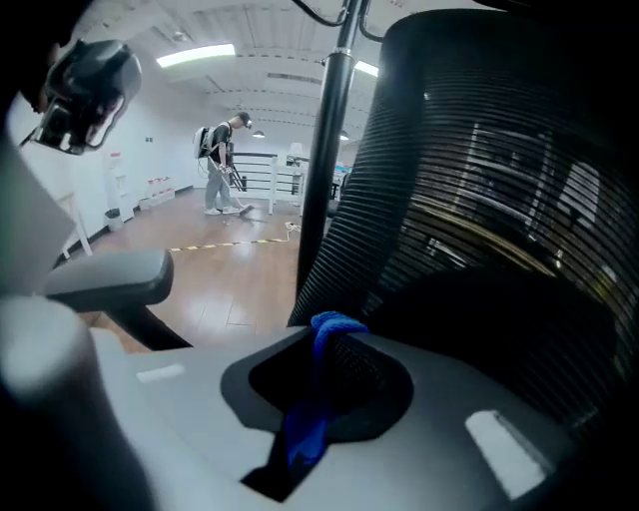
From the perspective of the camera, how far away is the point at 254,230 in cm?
178.6

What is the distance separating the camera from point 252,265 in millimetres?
1192

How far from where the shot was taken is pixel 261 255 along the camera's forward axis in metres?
1.34

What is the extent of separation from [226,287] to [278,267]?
1.441 ft

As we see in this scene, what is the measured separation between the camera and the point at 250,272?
112.1 centimetres

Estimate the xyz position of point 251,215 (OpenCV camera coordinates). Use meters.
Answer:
(-1.124, -0.604, 2.231)

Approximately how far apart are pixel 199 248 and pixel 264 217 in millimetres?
1153

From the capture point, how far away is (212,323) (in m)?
0.70

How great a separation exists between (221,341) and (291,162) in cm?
256.0

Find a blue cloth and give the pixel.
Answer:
(315, 399)

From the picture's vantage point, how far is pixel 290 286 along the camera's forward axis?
1077mm

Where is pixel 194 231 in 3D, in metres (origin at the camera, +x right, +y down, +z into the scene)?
(-1.560, -0.270, 1.513)

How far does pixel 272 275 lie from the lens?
1141 millimetres

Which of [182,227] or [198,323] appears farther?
[182,227]

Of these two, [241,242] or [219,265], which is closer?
[219,265]

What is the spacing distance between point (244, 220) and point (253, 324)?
1693 mm

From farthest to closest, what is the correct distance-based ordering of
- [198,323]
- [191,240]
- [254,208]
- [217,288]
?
[254,208] → [191,240] → [217,288] → [198,323]

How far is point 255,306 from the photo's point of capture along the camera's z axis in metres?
0.87
